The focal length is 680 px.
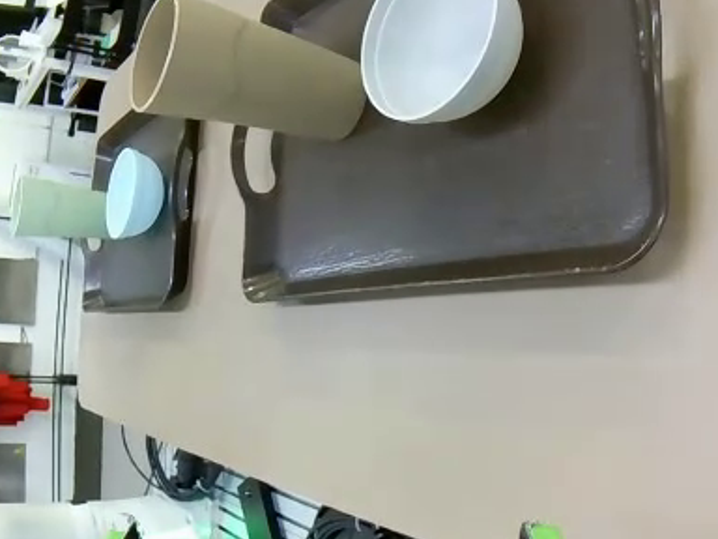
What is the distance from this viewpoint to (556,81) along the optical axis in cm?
37.0

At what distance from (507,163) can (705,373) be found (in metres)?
0.170

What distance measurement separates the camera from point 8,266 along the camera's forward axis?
152.40 inches

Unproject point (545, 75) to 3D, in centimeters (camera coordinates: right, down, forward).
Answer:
(10.8, -11.4, 37.8)

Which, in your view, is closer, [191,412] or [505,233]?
[505,233]

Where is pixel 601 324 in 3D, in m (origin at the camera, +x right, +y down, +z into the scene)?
(0.125, 0.026, 0.335)

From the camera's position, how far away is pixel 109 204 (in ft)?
2.837

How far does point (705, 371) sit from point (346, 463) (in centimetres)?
28.3

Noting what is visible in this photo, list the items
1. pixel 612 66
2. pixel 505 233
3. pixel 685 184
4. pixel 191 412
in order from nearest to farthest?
1. pixel 685 184
2. pixel 612 66
3. pixel 505 233
4. pixel 191 412

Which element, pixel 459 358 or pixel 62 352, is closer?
pixel 459 358

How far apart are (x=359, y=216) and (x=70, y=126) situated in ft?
13.553

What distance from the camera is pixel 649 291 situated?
31.5cm

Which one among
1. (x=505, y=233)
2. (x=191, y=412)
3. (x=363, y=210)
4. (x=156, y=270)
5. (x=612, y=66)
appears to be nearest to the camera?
(x=612, y=66)

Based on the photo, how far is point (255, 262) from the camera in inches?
23.34

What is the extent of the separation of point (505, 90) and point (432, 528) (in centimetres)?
27.6

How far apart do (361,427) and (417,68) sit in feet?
0.827

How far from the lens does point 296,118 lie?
486mm

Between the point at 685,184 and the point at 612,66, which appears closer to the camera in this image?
the point at 685,184

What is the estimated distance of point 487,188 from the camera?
40.4 cm

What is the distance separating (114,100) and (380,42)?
2.677 feet

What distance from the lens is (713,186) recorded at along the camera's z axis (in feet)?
0.961

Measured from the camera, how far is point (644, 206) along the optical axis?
0.320 meters

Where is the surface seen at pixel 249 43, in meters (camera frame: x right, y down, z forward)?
(-0.071, -0.153, 0.438)
